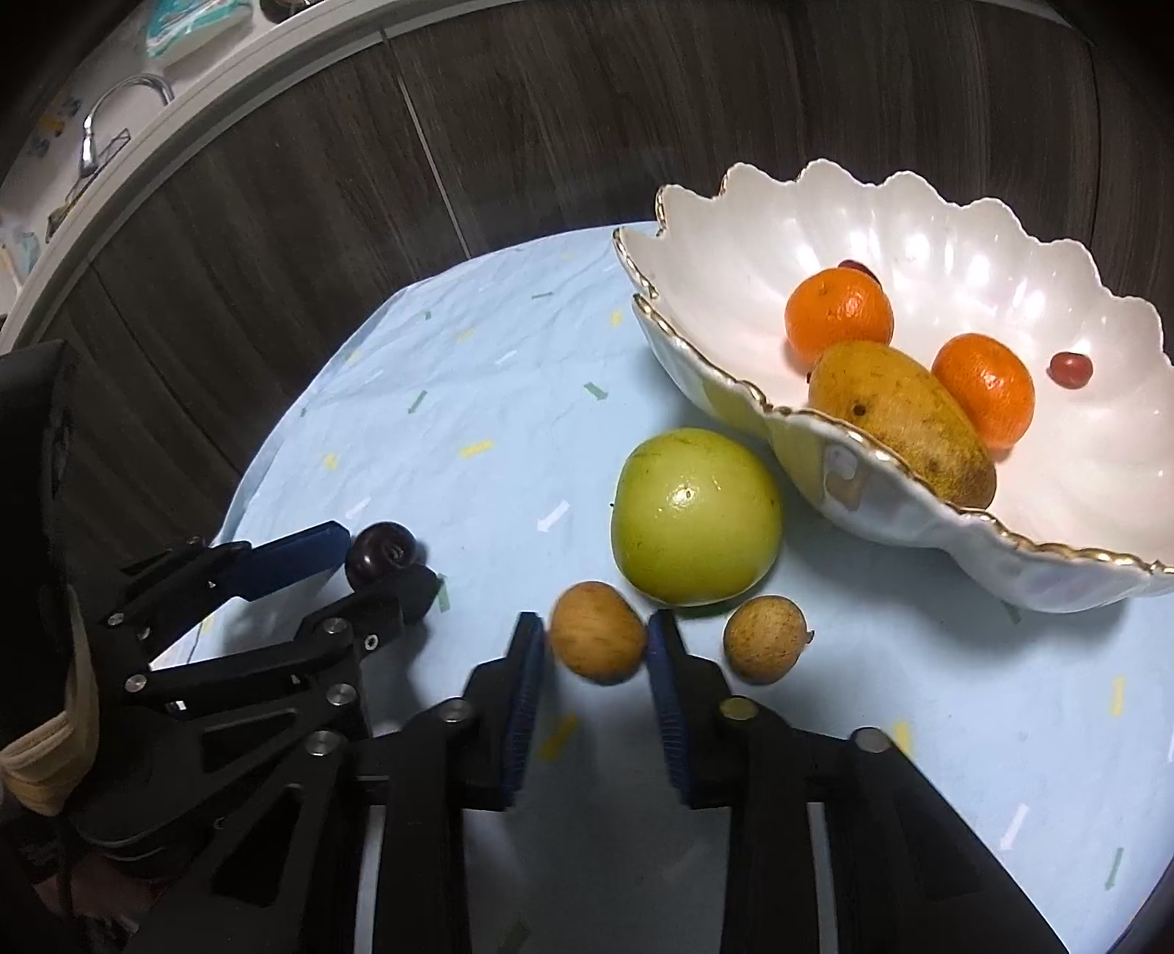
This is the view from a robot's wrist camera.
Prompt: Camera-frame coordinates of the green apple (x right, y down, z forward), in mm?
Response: (24, 1, 102)

